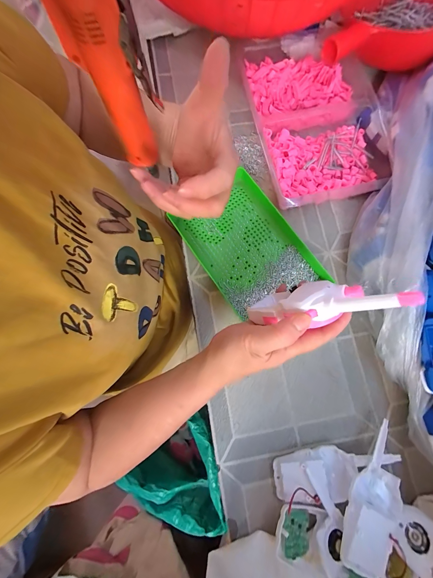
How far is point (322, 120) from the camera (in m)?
0.393
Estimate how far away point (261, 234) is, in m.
0.360
